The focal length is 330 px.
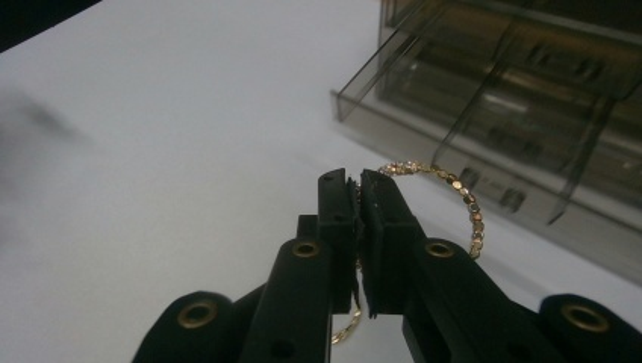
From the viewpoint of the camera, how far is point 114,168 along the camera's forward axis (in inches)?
11.16

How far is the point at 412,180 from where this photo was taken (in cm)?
24.9

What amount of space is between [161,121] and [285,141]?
12.6 centimetres

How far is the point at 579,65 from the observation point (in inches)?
7.00

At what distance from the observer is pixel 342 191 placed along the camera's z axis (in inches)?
3.67

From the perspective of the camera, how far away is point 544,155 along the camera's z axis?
9.26 inches

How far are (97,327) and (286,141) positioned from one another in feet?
0.61

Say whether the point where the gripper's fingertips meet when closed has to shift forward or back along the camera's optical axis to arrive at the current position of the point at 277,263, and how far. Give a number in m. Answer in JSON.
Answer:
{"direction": "back", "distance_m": 0.045}

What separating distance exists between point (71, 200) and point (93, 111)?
4.24 inches

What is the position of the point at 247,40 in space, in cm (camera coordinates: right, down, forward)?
(-8.3, -16.0, 37.2)

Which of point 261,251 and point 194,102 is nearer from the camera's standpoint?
point 261,251

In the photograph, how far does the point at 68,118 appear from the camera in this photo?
0.33 metres

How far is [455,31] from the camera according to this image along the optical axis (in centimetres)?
21.0

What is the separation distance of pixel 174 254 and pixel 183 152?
0.10 metres

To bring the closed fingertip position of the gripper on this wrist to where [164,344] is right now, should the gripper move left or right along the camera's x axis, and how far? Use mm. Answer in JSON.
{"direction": "left", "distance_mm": 33}

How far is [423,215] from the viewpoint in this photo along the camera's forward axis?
232 mm

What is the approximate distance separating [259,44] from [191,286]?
0.27 metres

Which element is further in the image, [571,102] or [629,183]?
[629,183]

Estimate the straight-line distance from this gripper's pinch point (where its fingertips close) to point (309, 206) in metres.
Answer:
0.14

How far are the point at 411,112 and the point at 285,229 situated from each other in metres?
0.15

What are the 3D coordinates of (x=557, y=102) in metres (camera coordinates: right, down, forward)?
(0.149, -0.050, 0.204)

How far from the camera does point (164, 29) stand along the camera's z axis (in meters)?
0.40

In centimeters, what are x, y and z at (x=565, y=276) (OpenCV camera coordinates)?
(15.1, 5.8, 20.1)

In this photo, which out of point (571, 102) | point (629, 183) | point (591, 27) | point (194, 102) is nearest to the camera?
point (591, 27)

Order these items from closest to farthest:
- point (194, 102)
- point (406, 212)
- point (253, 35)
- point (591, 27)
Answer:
point (406, 212) → point (591, 27) → point (194, 102) → point (253, 35)

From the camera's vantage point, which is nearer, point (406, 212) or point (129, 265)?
point (406, 212)

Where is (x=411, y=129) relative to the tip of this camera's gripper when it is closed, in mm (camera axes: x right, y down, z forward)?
(46, -38, 87)
